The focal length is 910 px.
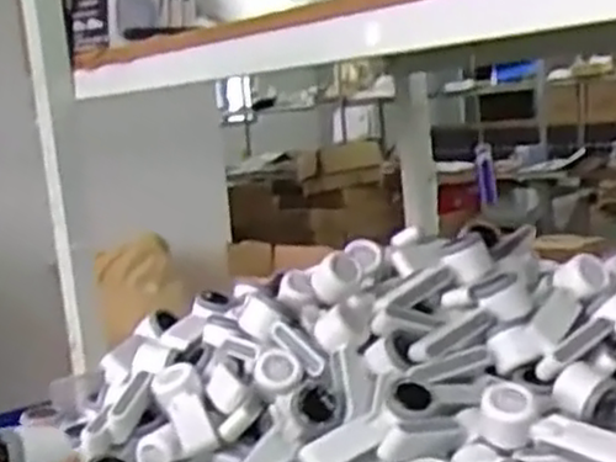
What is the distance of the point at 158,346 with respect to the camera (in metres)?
1.173

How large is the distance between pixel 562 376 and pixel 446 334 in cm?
14.1

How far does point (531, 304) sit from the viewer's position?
1099mm

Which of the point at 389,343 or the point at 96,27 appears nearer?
the point at 389,343

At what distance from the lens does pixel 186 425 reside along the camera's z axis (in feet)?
3.451

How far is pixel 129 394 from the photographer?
3.567ft

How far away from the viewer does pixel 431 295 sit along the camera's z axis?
1151mm

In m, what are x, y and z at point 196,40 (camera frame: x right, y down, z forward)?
(-0.132, -0.226, 1.084)

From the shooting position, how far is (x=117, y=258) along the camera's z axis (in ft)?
8.544

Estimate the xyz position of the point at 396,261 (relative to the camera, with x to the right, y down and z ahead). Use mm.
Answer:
(117, 41, 1208)

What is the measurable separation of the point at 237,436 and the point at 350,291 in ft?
0.805

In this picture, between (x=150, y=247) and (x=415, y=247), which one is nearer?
(x=415, y=247)

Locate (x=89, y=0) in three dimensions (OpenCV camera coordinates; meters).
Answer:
(-0.292, -0.308, 1.224)

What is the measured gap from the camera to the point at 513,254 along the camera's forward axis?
4.307 ft

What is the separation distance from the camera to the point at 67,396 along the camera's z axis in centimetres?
120.9

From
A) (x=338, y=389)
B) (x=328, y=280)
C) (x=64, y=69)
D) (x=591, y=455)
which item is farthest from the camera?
(x=64, y=69)

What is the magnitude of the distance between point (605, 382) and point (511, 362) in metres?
0.108

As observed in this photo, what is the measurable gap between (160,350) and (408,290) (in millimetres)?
327

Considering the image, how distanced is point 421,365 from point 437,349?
0.107ft

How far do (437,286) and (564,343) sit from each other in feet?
0.620

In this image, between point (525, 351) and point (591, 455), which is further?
point (525, 351)

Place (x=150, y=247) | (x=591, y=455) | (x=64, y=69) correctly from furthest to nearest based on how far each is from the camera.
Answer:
(x=150, y=247) > (x=64, y=69) > (x=591, y=455)

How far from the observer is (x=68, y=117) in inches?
48.39
